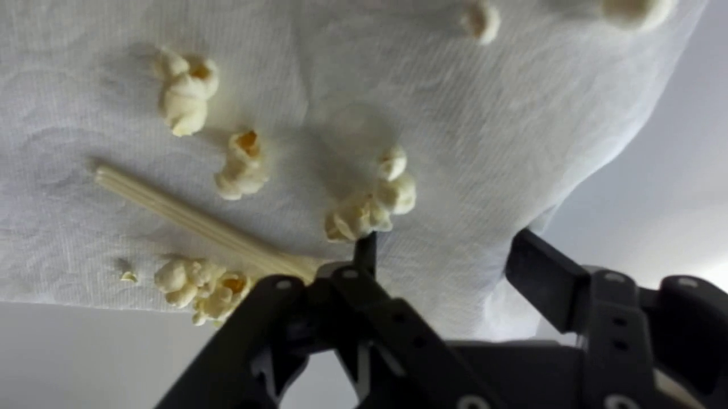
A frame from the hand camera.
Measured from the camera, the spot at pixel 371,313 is 9.7 cm away.
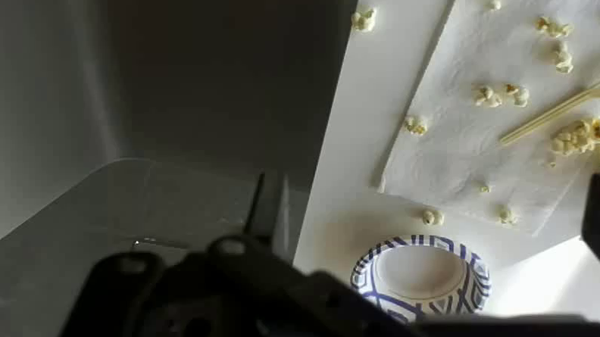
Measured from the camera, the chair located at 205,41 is 82.0 cm away.
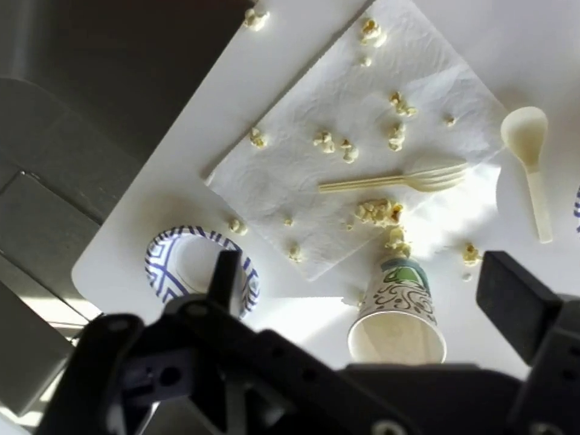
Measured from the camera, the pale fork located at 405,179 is 44.9 cm away.
